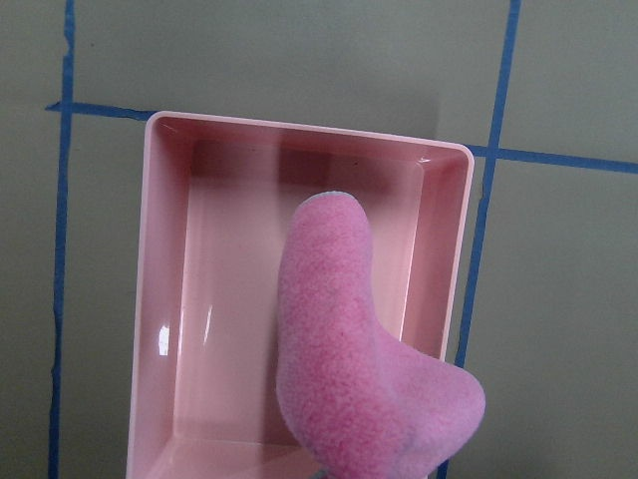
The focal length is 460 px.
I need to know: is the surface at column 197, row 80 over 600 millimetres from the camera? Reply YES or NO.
NO
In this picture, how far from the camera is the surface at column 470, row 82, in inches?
17.3 inches
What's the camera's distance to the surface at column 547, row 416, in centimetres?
48.9 centimetres
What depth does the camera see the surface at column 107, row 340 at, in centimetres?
45.8 centimetres
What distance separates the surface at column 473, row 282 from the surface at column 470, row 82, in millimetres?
196 millimetres
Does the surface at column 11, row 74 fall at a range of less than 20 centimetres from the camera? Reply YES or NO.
NO
